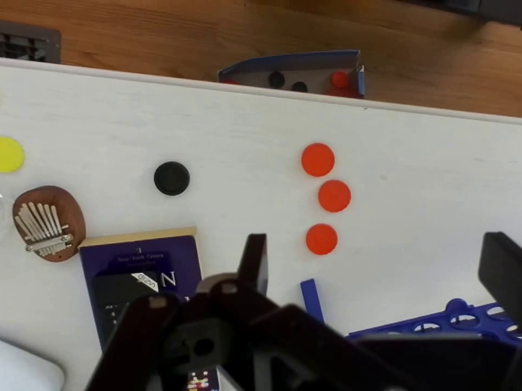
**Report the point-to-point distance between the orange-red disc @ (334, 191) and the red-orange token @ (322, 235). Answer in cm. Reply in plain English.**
The actual distance between the orange-red disc @ (334, 191) and the red-orange token @ (322, 235) is close to 4.6 cm.

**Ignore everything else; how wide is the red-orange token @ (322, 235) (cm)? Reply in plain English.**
The span of the red-orange token @ (322, 235) from edge to edge is 3.2 cm.

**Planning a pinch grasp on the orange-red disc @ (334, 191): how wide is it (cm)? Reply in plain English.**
The orange-red disc @ (334, 191) has a width of 3.2 cm.

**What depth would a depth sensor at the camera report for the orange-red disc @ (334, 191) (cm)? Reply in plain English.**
The estimated depth of the orange-red disc @ (334, 191) from the camera is 38.9 cm.

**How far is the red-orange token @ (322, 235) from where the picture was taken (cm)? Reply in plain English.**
From where the picture was taken, the red-orange token @ (322, 235) is about 39.9 cm away.

